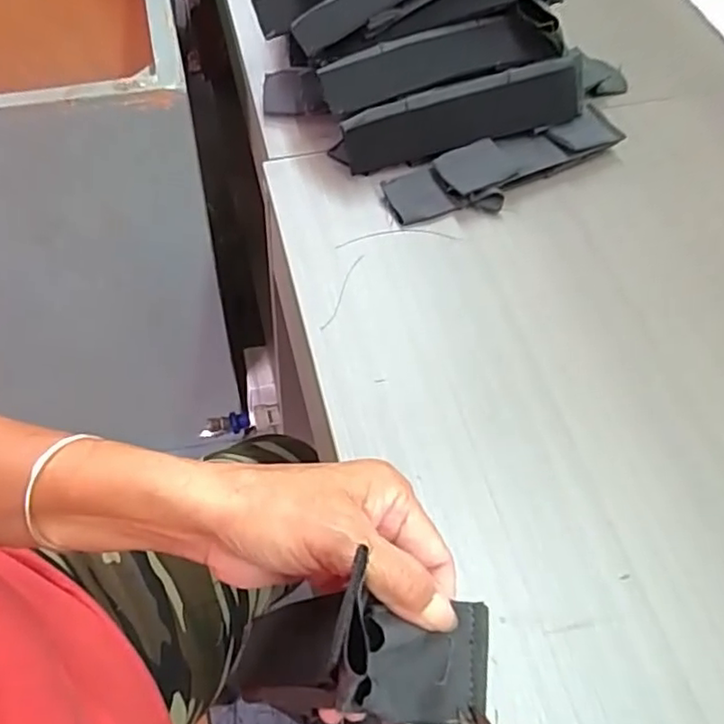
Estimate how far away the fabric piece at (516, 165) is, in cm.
49.4
